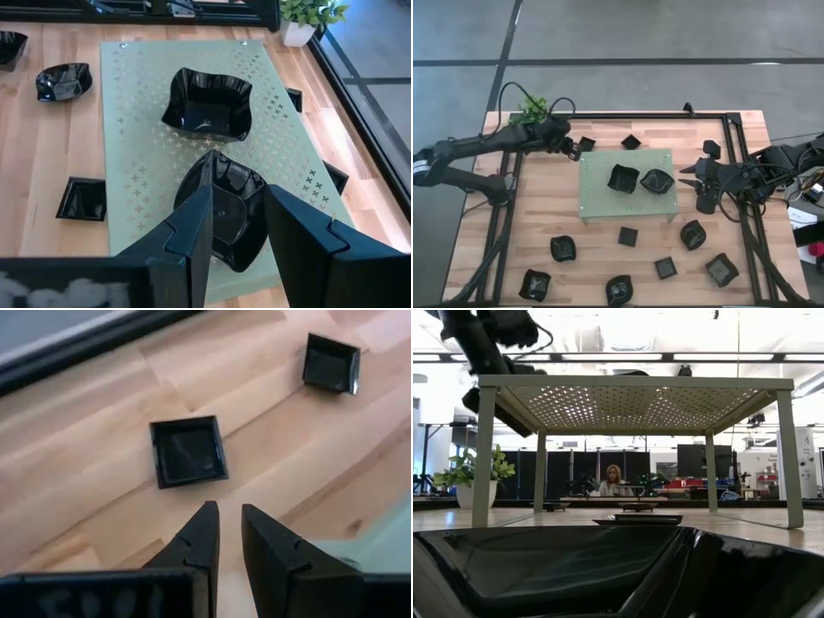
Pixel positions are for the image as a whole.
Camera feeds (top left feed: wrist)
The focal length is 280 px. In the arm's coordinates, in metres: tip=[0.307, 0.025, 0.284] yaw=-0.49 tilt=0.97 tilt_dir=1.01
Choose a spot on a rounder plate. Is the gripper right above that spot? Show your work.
Rounder plate: pixel (233, 217)
Where the gripper would land: (202, 300)
Gap right in the image ~ 0.015 m
Gap up in the image ~ 0.044 m
Image right, in the arm's axes = (cos(yaw), sin(yaw)) = (cos(-0.49), sin(-0.49)) = (0.882, -0.471)
Image up, in the arm's axes = (-sin(yaw), cos(yaw)) = (0.471, 0.882)
Move = gap right * image right + gap up * image up = 0.015 * (0.882, -0.471) + 0.044 * (0.471, 0.882) = (0.034, 0.032) m
Goal = tip + move = (0.307, 0.025) + (0.034, 0.032) = (0.341, 0.057) m
Distance to move = sqrt(0.034**2 + 0.032**2) = 0.047 m
Lined up (within 0.02 m)? 0.047 >= 0.02, so no
